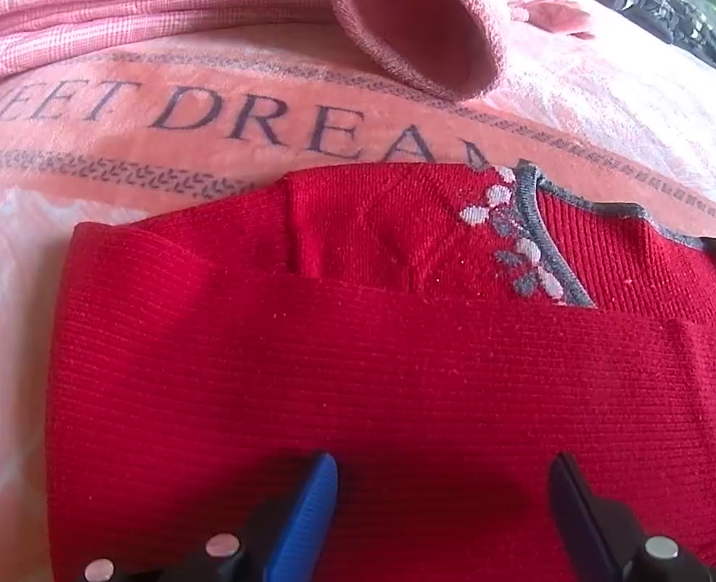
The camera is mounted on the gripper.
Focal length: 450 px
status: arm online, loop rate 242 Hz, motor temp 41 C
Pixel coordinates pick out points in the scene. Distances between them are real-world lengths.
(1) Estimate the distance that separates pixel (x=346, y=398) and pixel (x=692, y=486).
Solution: About 12.5 centimeters, straight-line.
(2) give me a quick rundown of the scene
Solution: A folded red knit garment with a floral pattern by its neckline lies on a soft pink and peach blanket with printed lettering. Pink fabric items sit along the top edge, and the gripper's dark and blue fingers poke in from the bottom.
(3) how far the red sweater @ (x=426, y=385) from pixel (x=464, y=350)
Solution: About 1.9 centimeters.
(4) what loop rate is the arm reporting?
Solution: The loop rate is 242 Hz.
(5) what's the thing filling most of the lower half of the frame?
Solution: It's a folded red knit garment with a ribbed texture.
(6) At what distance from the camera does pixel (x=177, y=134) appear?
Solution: Maybe 19.7 centimeters.
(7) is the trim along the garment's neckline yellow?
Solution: No, it's grey.
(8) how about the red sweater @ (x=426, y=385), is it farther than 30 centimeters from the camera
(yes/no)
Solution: no
